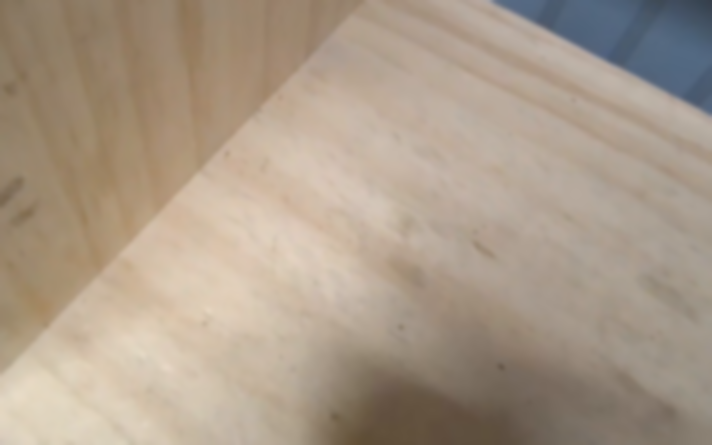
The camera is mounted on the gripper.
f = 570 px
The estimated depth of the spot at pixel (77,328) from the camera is 0.133 m.
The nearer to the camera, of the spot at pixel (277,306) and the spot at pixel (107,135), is the spot at pixel (107,135).
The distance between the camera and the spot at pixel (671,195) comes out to 0.177 m.
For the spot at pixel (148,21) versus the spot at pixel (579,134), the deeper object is the spot at pixel (579,134).
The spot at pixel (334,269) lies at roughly 0.148 m from the camera.
